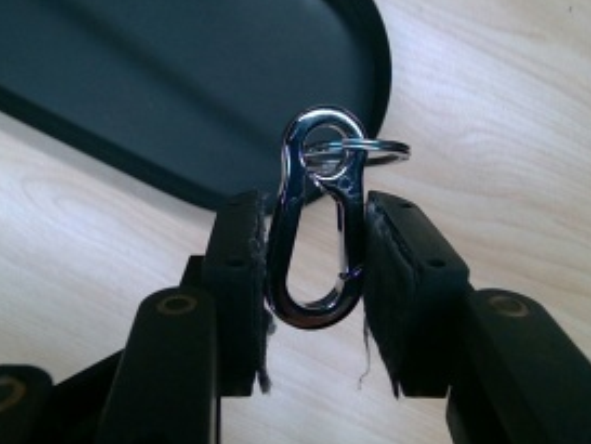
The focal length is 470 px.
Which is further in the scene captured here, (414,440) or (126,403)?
(414,440)

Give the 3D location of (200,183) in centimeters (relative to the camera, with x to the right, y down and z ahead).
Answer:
(-5.7, -2.3, 27.7)

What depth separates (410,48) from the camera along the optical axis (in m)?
0.28

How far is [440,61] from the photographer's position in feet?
0.94

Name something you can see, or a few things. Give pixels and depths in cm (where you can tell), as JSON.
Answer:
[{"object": "black tray", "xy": [141, 53], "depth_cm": 26.5}, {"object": "small ring", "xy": [377, 146]}]

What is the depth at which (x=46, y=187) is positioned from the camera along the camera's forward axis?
0.27m

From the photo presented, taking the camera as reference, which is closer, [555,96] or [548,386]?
[548,386]

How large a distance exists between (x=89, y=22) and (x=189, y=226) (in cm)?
12.9

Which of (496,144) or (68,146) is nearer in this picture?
(68,146)

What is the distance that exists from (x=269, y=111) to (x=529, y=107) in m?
0.16

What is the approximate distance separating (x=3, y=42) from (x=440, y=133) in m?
0.26

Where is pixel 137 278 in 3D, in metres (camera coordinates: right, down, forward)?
(-0.096, 0.034, 0.282)

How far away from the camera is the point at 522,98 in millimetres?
295

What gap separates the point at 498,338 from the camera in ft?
0.21

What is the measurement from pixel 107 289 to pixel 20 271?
0.05m

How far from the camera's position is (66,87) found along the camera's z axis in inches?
10.36

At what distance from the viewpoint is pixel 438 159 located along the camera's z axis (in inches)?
11.56

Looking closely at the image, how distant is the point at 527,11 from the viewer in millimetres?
289
